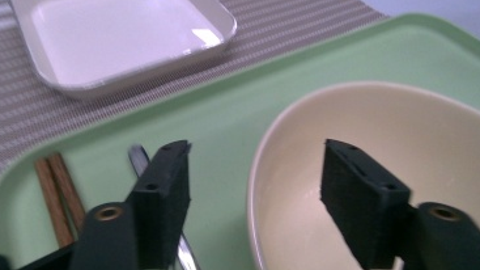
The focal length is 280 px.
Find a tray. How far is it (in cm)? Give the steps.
Pixel: (111, 37)
Edges: (26, 43), (226, 43)
Size in pixels = 226 - 26 = 200 px
True size ≈ 15.6 cm
Distance from the camera = focal length * true size / size in pixels = 280 * 15.6 / 200 = 21.8 cm
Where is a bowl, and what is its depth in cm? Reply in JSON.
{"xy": [430, 138], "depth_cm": 13.7}
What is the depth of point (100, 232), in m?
0.06
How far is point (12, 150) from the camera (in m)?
0.17
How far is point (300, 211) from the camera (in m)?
0.15
